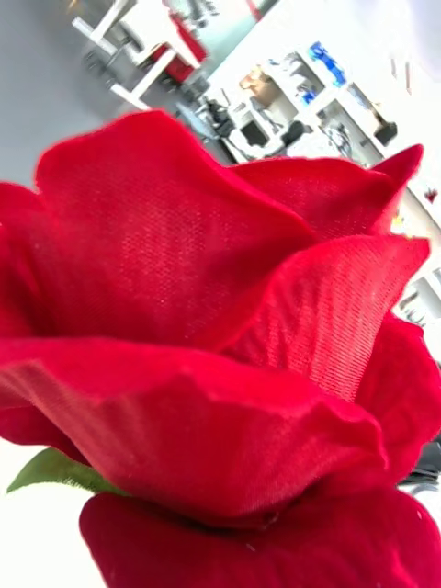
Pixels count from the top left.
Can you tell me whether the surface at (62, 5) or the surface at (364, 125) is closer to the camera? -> surface at (62, 5)
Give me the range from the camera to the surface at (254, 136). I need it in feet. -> 18.8
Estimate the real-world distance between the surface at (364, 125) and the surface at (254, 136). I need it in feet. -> 5.4
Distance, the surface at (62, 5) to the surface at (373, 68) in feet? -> 13.6
